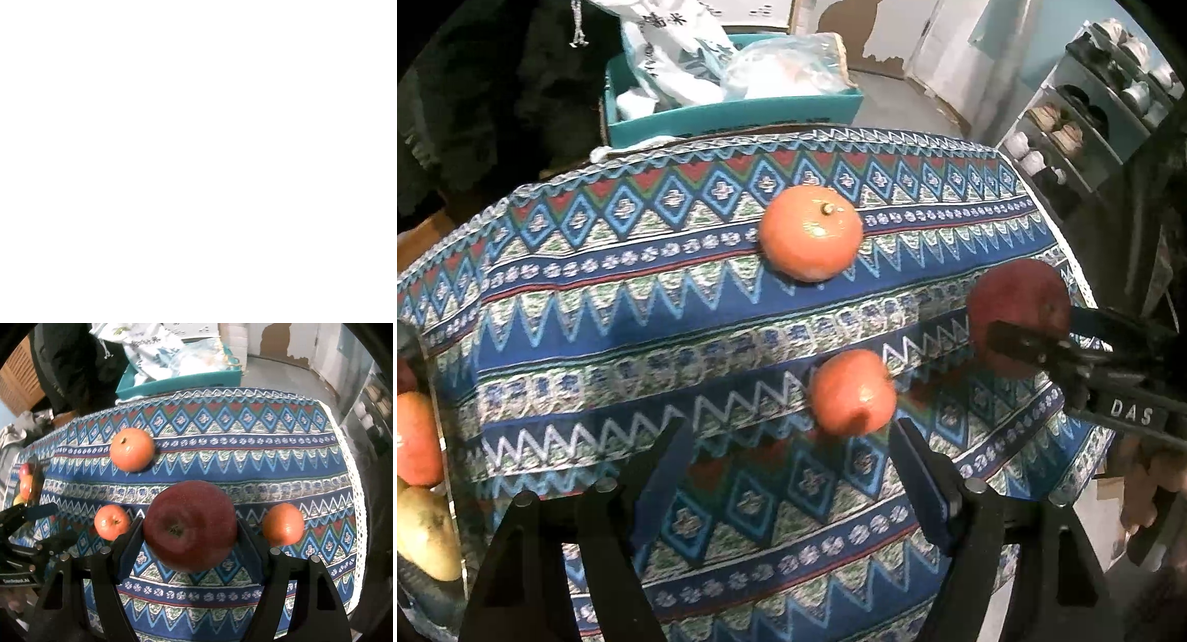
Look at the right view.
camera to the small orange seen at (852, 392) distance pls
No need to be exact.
15 centimetres.
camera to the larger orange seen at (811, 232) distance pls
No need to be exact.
17 centimetres.
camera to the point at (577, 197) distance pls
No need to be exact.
18 centimetres.
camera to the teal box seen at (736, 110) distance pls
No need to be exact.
31 centimetres.
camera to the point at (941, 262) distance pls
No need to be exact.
25 centimetres.
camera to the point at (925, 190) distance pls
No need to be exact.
27 centimetres.
